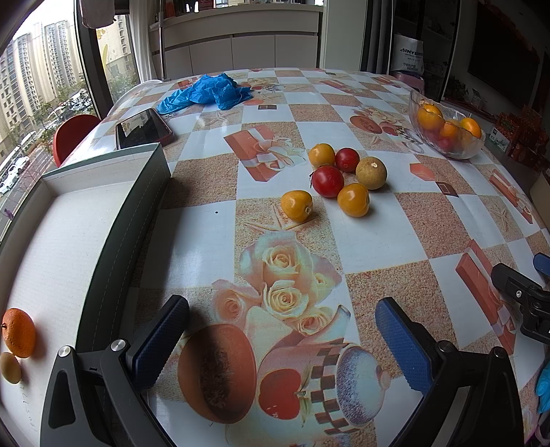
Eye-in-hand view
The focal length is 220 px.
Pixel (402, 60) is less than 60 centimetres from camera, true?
No
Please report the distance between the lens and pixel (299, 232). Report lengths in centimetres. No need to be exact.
14 centimetres
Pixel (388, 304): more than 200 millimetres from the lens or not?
No
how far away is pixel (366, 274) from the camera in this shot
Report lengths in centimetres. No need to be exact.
12 centimetres
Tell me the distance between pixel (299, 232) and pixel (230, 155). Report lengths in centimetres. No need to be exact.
11 centimetres
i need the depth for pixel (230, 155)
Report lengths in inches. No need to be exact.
8 inches
